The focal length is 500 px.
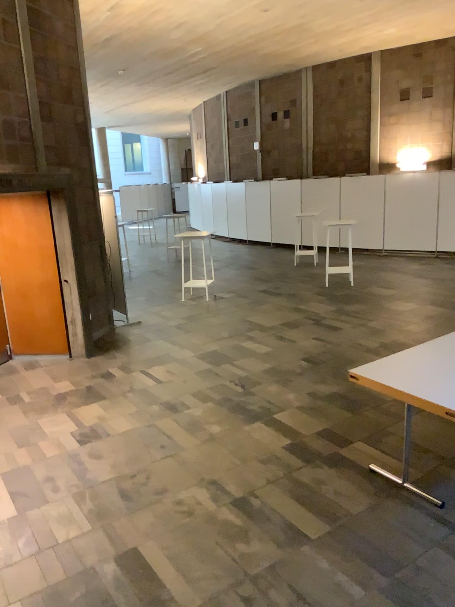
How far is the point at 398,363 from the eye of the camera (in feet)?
11.8

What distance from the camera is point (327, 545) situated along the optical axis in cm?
289

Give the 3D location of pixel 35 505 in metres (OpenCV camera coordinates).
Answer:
(-1.28, 1.40, 3.37)

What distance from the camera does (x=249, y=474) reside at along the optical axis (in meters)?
3.61

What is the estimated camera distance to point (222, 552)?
2.89 meters

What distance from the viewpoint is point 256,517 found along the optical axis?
10.4 ft

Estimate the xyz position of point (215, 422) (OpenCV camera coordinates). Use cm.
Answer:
(-10, 110, 441)

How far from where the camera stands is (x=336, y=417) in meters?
4.34

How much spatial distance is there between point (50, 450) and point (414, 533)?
2.77 m

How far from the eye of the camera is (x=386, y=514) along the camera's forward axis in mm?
3117

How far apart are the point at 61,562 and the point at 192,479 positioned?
1.02 metres

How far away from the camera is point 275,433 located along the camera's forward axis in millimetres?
4145

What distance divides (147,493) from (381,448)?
70.1 inches

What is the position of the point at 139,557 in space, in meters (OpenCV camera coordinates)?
(-0.50, 1.50, 2.88)

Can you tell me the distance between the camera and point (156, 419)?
451cm
